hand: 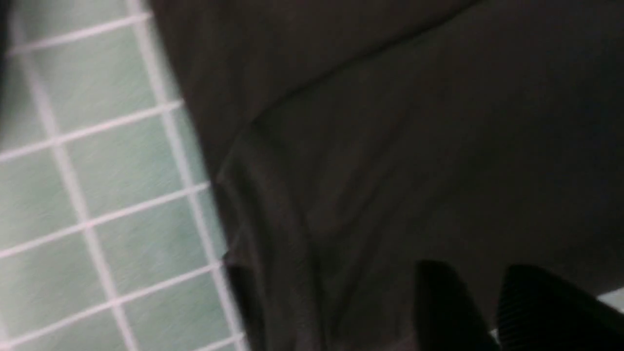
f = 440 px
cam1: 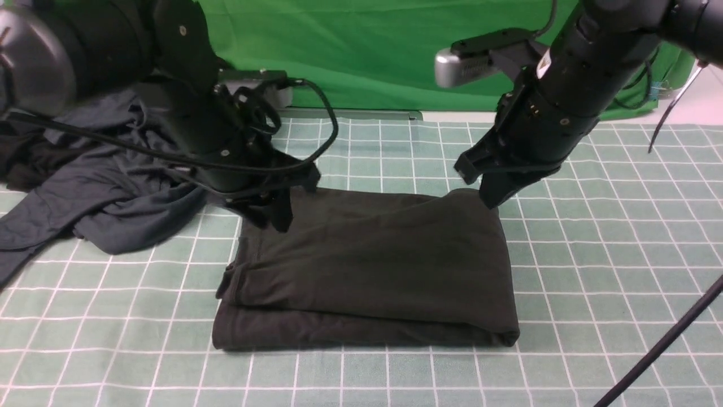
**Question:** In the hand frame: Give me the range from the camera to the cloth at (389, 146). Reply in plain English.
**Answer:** Depth: 20.8 centimetres.

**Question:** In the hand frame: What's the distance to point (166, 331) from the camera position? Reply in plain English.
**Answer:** It's 21.8 centimetres away.

